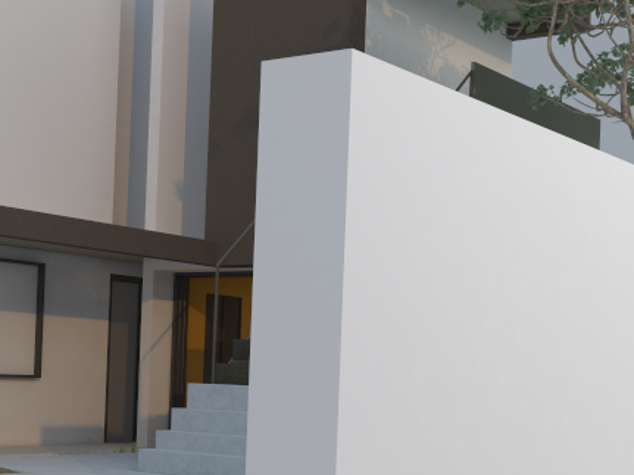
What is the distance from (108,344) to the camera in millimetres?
15341

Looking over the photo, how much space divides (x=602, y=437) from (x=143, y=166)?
9.30 metres

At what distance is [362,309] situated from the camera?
5.73 metres

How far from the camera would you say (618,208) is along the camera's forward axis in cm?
821

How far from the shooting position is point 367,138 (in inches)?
228

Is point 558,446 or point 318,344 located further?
point 558,446

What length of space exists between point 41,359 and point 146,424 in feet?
4.57

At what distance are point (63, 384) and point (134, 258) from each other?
1677mm

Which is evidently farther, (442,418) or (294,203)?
(442,418)

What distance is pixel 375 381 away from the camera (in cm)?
581

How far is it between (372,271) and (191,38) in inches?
400

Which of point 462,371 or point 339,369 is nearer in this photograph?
point 339,369

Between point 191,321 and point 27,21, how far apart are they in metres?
3.88

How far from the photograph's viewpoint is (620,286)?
8.22 m

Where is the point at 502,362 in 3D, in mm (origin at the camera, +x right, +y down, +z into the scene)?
(971, 658, 6853)

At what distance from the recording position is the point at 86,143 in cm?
1513

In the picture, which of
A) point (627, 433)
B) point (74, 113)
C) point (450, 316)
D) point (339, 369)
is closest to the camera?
point (339, 369)

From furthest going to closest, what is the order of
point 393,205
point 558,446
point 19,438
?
point 19,438
point 558,446
point 393,205

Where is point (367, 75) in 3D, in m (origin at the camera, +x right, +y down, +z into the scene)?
(0.21, -0.70, 5.81)

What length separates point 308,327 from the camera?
5681 mm

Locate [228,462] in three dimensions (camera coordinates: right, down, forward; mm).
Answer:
(-679, 1736, 9912)

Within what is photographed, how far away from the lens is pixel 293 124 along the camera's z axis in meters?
5.84

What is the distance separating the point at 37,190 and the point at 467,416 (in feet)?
29.4
